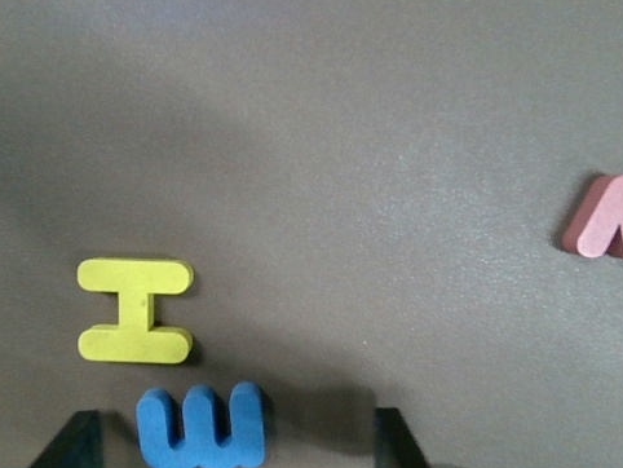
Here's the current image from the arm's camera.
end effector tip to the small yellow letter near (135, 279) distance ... 5.9 cm
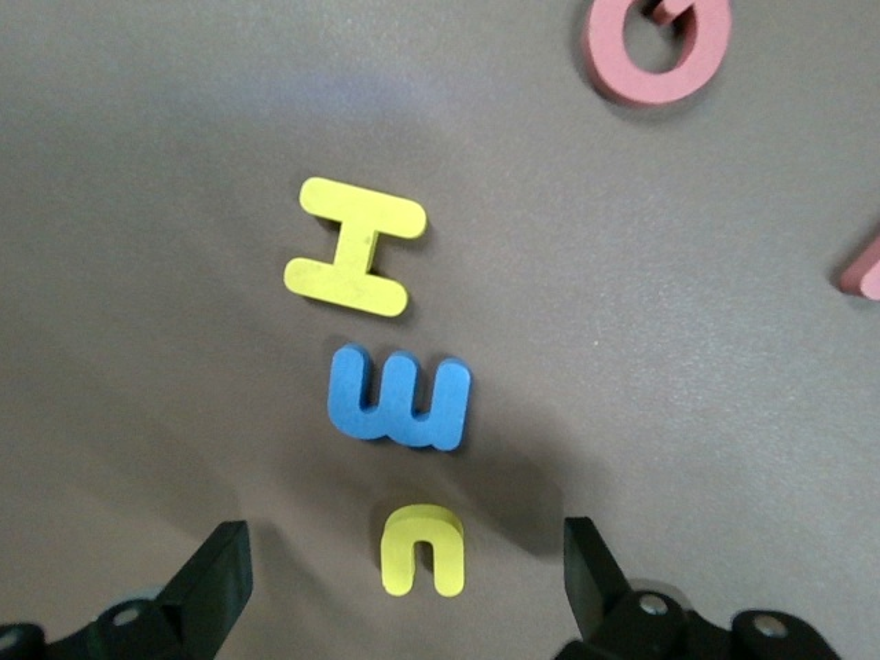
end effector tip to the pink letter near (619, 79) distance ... 13.7 cm
